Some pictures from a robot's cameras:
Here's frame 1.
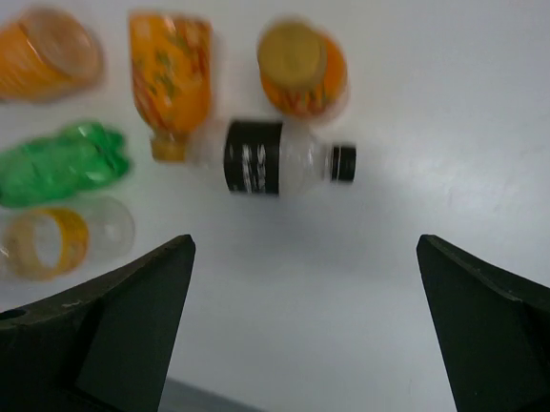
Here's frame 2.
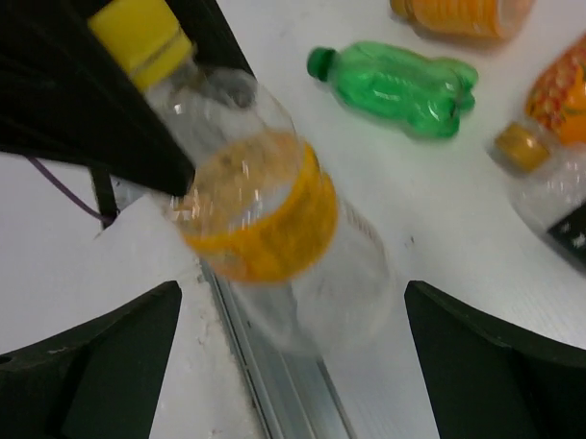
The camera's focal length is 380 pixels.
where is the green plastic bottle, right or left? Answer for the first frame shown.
left
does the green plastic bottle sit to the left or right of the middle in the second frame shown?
right
